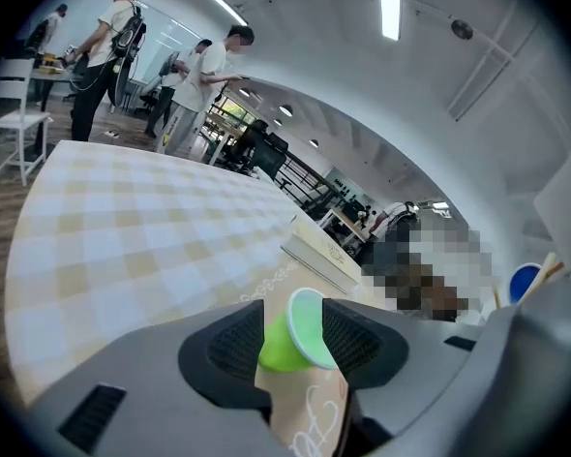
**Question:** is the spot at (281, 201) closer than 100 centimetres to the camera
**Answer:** Yes.

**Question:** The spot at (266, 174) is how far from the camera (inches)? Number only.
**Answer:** 77.7

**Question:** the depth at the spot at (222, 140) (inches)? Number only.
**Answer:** 79.0

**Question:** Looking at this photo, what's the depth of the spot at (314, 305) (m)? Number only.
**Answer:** 0.140

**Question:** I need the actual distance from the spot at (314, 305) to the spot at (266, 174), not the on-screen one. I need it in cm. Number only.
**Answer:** 203.5

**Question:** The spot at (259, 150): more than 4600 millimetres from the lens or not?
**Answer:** No.

